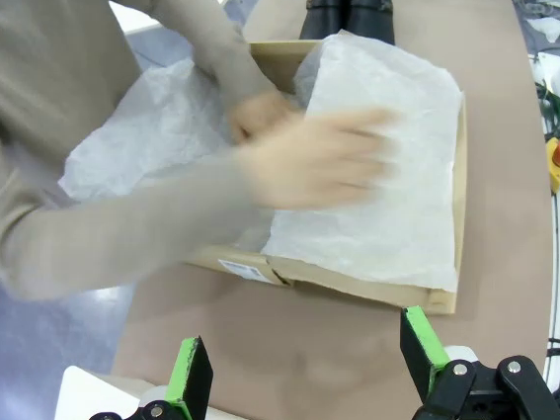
the point at (19,327) depth estimate:
1.785 metres
the point at (116,309) distance to camera:
1.632 metres
real distance the point at (224,271) to the point at (447,61):
0.521 metres
farther item, the point at (447,61) vs the point at (224,271):
The point at (447,61)
estimated depth of the point at (385,300):
0.392 metres
